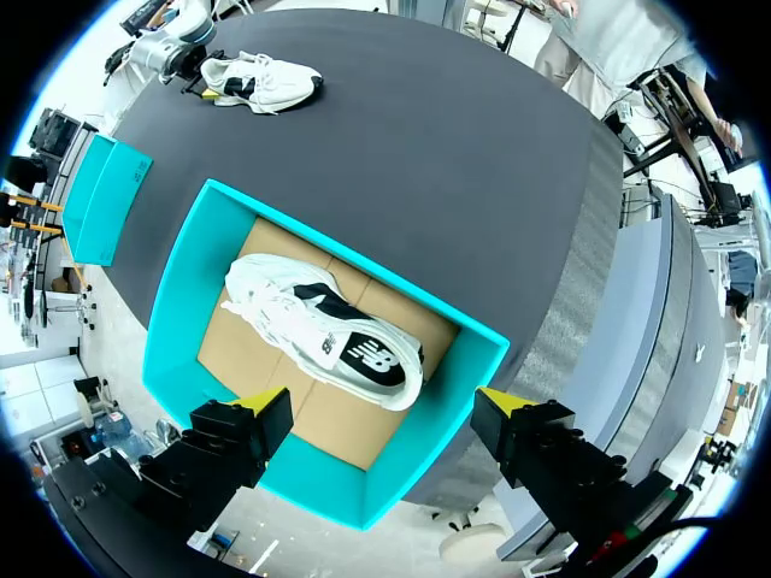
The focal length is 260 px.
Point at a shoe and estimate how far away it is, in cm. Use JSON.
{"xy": [290, 300], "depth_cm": 26.2}
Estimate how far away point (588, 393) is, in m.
0.373
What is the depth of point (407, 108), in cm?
36.1
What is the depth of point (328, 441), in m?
0.354
